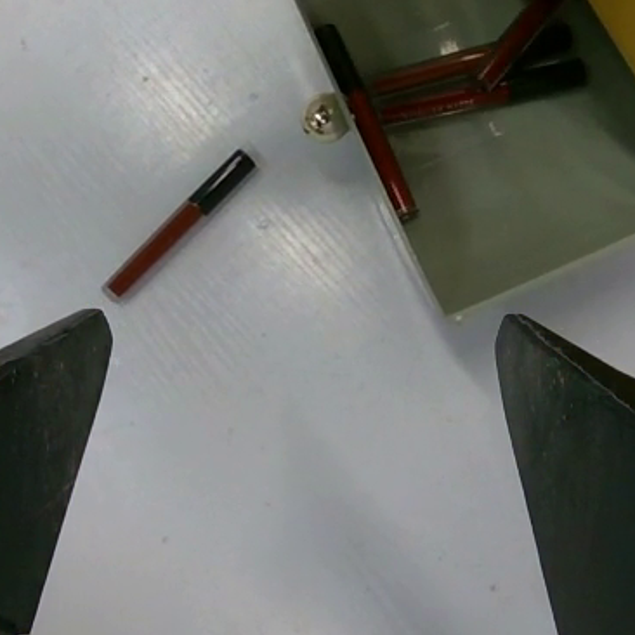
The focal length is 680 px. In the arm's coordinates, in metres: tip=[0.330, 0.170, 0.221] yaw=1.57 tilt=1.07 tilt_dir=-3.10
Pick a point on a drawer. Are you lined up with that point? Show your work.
Drawer: at (531, 186)
Spot straight below the gripper: (345, 358)
Offset right in the image ≈ 0.091 m
Offset up in the image ≈ 0.081 m
Image right, in the arm's axes = (cos(yaw), sin(yaw)) = (cos(1.57), sin(1.57)) = (0.001, 1.000)
Image up, in the arm's axes = (-sin(yaw), cos(yaw)) = (-1.000, 0.001)
Move = offset right · image right + offset up · image up = 0.091 · (0.001, 1.000) + 0.081 · (-1.000, 0.001) = (-0.081, 0.091) m
Goal = tip + move = (0.330, 0.170) + (-0.081, 0.091) = (0.249, 0.261) m
Length of the move = √((-0.081)² + 0.091²) = 0.122 m
Lined up (within 0.02 m)? 0.122 ≥ 0.02, so no
